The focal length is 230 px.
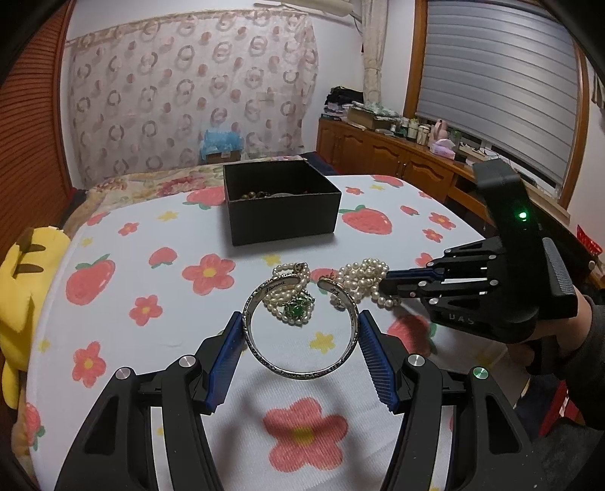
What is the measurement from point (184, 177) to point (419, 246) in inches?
49.18

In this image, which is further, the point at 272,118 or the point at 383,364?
the point at 272,118

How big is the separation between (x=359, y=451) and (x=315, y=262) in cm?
18.8

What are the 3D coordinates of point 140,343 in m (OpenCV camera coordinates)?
(-0.135, 0.072, 0.149)

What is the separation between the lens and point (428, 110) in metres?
1.459

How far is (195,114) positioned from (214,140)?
1.020 feet

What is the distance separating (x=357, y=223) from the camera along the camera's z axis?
32.1 cm

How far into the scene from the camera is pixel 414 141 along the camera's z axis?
5.060 ft

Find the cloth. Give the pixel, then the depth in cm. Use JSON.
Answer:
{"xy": [359, 247], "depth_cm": 27.9}

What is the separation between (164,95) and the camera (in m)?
1.322

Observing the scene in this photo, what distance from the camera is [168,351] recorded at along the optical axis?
15.1 centimetres

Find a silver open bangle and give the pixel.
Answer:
(302, 372)

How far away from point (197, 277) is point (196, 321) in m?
0.055

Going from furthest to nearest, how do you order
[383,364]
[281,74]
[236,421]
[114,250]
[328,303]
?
[281,74] → [114,250] → [328,303] → [236,421] → [383,364]

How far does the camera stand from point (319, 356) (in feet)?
0.545

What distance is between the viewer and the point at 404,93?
1.543 m

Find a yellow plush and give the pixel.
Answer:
(22,280)

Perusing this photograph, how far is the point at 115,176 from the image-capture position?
58.99 inches

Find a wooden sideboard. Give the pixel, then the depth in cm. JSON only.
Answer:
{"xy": [397, 166], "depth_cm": 144.0}

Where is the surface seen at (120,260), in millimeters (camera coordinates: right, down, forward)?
(-220, 4, 218)
